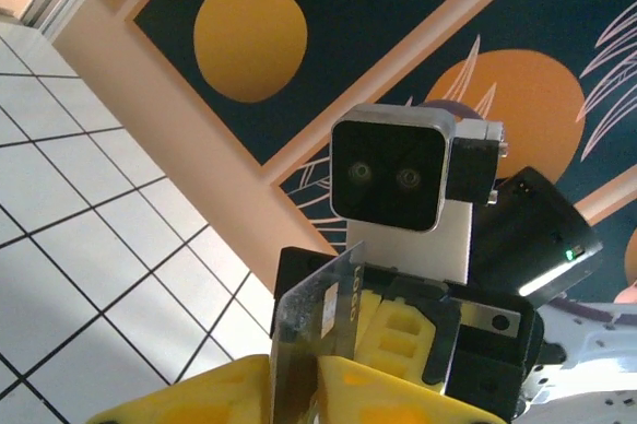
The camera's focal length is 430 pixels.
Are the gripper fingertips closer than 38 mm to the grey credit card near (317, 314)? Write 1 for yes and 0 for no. 1
